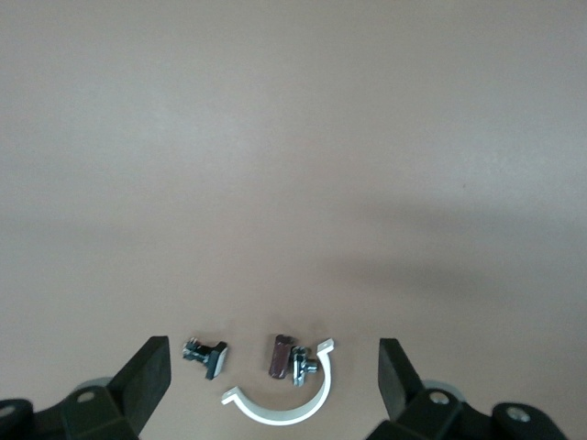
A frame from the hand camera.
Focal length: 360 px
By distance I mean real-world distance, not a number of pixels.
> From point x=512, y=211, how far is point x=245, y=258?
402 millimetres
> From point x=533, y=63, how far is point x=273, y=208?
414 millimetres
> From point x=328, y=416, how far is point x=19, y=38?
733 millimetres
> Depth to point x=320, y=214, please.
527 millimetres
